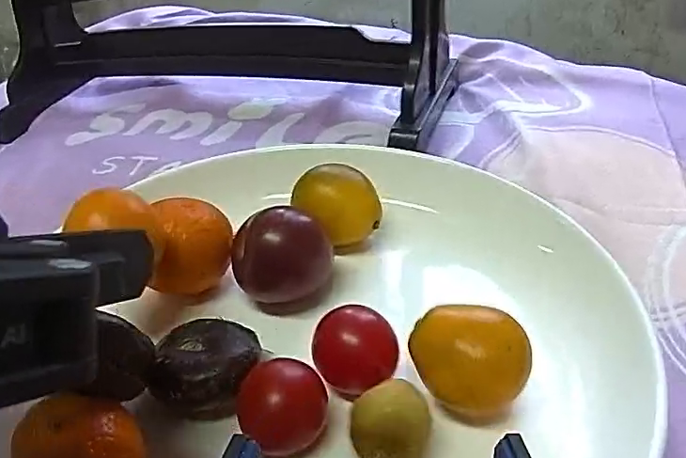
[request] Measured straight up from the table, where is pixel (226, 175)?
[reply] It's 0.8 inches up.
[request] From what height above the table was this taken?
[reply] It's 6.7 inches up.
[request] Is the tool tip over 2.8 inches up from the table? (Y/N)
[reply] N
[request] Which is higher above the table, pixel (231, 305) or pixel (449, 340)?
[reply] It's pixel (449, 340).
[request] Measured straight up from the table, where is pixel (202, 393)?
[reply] Its height is 0.9 inches.
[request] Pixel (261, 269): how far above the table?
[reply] It's 1.0 inches up.
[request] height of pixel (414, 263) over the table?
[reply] Its height is 0.0 inches.
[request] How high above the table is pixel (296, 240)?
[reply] It's 1.3 inches up.
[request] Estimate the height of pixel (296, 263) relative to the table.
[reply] Its height is 1.0 inches.
